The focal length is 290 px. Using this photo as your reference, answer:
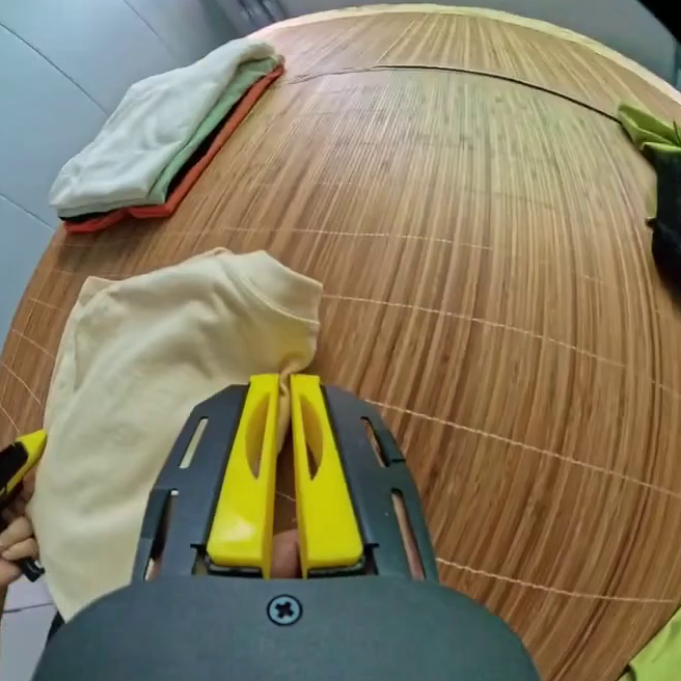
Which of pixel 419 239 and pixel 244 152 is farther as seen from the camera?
pixel 244 152

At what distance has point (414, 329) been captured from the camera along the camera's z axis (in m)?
0.223

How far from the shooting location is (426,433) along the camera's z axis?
0.625ft

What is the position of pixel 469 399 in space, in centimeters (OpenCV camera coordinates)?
(9.2, 3.8, 19.3)

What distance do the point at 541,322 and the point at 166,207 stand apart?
0.486 m

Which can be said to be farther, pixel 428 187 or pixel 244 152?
pixel 244 152

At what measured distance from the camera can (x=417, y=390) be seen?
0.669ft

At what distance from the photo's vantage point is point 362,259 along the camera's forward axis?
261mm

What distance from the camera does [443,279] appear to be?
0.768ft

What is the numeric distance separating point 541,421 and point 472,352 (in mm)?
70

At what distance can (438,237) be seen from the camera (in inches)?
9.92

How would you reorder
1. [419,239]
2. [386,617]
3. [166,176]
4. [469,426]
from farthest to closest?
[166,176]
[419,239]
[469,426]
[386,617]

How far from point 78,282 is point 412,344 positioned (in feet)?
2.011

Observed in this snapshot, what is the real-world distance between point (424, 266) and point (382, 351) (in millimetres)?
84

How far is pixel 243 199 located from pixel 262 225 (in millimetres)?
74

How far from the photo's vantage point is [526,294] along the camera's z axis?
0.212 m

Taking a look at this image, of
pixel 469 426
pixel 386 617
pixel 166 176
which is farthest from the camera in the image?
pixel 166 176

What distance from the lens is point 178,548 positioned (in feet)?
0.156

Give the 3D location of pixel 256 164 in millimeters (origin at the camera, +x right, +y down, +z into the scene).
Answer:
(-110, -263, 378)

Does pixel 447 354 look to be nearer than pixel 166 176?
Yes

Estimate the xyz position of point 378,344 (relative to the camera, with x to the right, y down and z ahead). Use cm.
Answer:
(2.9, 0.2, 22.5)

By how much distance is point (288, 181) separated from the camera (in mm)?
338

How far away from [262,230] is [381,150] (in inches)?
6.97
